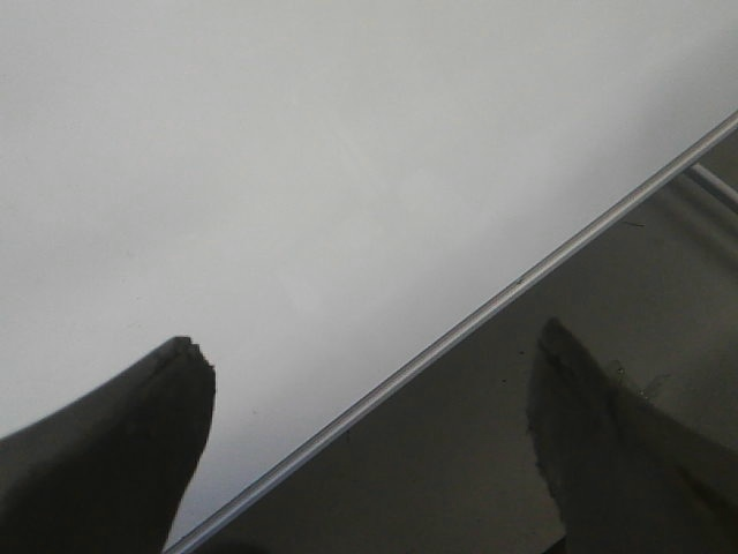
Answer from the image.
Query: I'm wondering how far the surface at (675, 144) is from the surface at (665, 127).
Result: 25 mm
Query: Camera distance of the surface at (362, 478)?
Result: 1099 mm
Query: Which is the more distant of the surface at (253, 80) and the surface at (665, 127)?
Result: the surface at (665, 127)
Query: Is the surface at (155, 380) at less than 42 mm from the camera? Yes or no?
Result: no
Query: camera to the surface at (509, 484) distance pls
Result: 1046 mm
